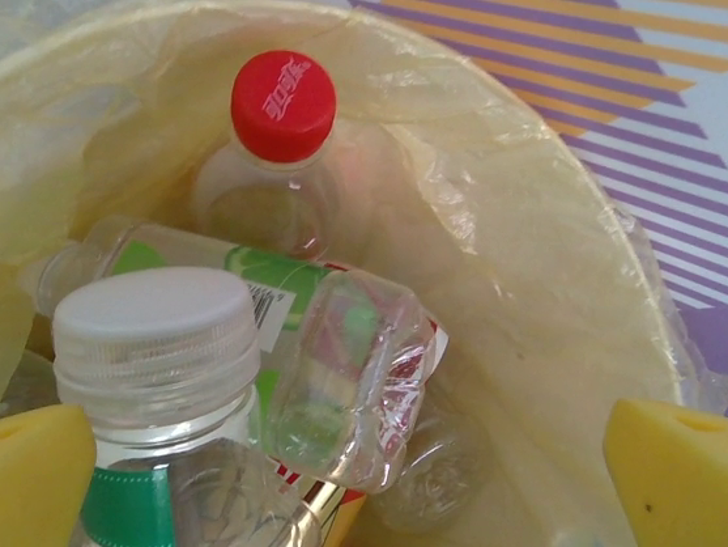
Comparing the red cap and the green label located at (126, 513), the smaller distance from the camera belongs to the green label.
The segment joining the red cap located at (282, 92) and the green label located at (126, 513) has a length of 0.108 m.
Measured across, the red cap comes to 0.029 m.
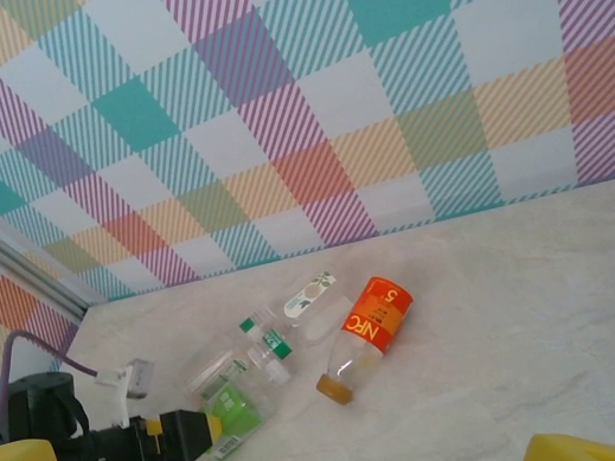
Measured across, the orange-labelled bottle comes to 0.054 m.
